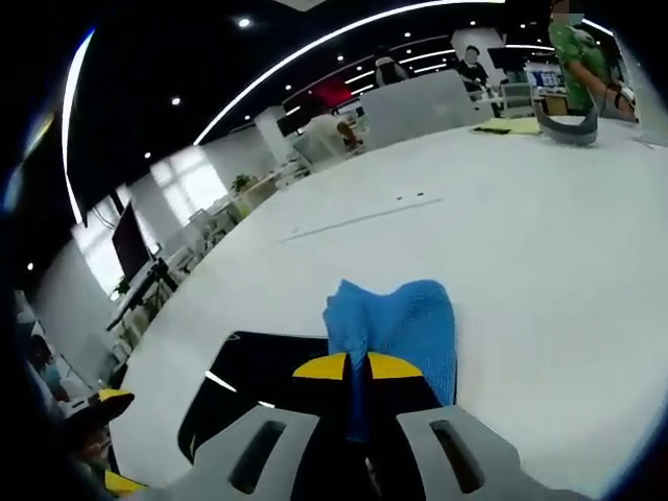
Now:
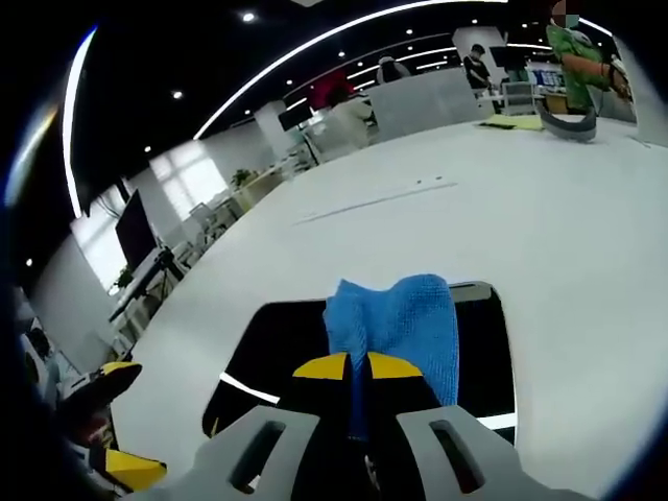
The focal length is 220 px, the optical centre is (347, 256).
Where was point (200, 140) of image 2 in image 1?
[200, 145]
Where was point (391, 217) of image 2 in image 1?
[373, 240]
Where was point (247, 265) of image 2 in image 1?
[233, 284]
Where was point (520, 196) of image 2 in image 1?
[515, 215]
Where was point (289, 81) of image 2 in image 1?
[288, 86]
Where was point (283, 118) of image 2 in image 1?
[282, 123]
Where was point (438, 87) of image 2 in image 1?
[435, 90]
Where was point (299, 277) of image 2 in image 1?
[275, 303]
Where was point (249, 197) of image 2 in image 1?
[248, 203]
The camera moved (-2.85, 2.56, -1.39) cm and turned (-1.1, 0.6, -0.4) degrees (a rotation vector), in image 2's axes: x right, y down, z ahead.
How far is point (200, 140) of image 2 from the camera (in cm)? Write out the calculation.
Same point in image 1: (200, 145)
Lens distortion: too large to triangulate
Depth by eye ~ 369.3 cm
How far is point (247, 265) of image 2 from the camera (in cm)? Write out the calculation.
Same point in image 1: (233, 284)
Lens distortion: too large to triangulate
Depth by eye ~ 36.1 cm
